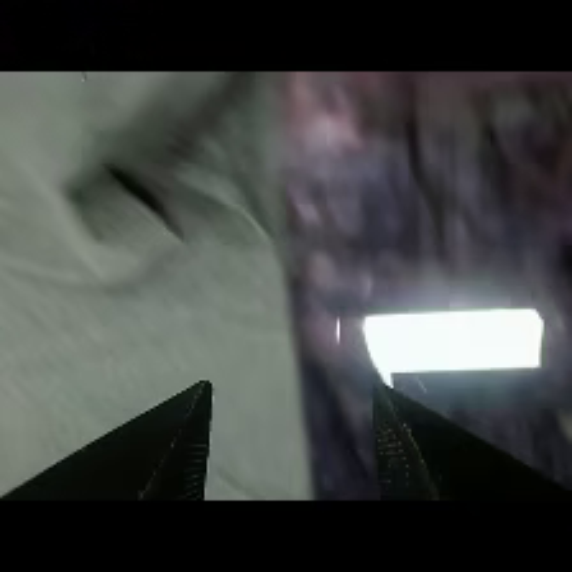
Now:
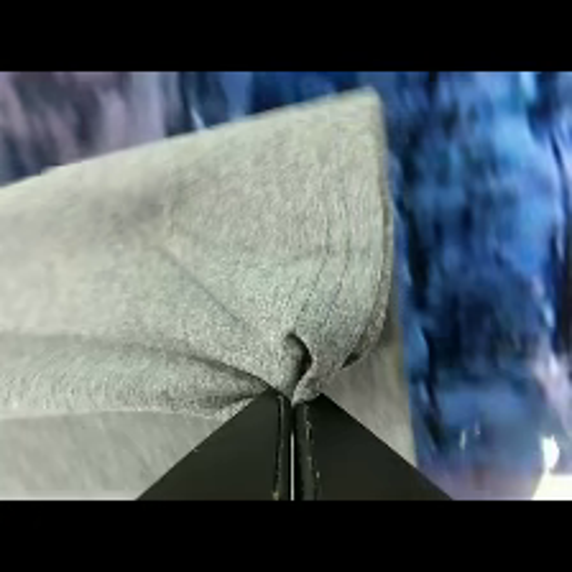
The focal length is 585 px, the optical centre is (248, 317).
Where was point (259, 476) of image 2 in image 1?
on the gripper
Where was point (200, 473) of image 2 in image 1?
on the gripper
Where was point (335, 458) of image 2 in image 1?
on the gripper
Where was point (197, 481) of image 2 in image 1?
on the gripper
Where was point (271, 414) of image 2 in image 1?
on the gripper
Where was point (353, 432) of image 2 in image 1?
on the gripper
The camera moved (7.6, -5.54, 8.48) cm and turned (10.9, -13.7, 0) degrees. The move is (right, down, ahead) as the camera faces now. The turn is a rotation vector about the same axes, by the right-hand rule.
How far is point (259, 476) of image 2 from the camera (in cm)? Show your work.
Match in image 1: it moves with the camera, so can't triangulate
Depth: about 11.3 cm
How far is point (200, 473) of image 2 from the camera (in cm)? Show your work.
Match in image 1: it moves with the camera, so can't triangulate
Depth: about 11.1 cm
